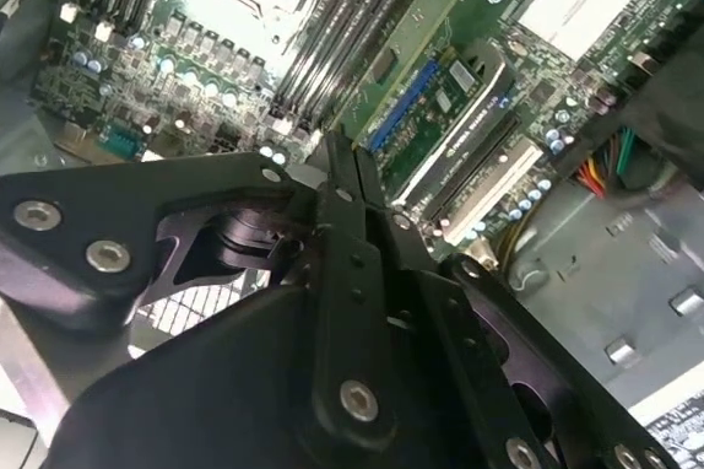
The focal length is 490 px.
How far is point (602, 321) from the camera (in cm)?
25.1
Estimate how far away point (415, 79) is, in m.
0.292
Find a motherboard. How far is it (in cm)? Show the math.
Location: (460, 32)
Opposite edges: (38, 77), (623, 77)
Size in the image = 623 - 38 = 585 px
Actual size ~ 35.6 cm
Depth = focal length * actual size / size in the image = 490 * 35.6 / 585 = 29.8 cm
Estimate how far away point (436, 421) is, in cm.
7.6
